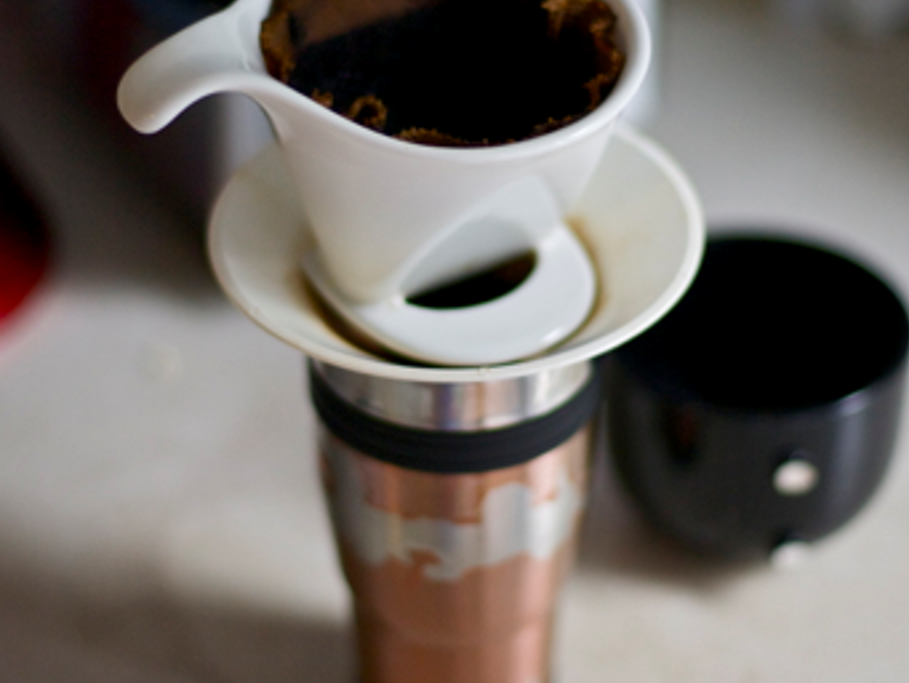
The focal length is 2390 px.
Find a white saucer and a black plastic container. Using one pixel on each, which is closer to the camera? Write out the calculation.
White saucer: pixel (609, 228), depth ~ 73.4 cm
Black plastic container: pixel (761, 398), depth ~ 89.2 cm
Compare the depths: 73.4 < 89.2
Closer: white saucer
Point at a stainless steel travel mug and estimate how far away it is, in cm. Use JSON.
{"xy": [454, 545], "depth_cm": 73.1}
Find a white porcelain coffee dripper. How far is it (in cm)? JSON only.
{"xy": [414, 185], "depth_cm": 64.9}
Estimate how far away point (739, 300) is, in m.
0.894
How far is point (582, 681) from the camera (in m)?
0.834
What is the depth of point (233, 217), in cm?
72.5
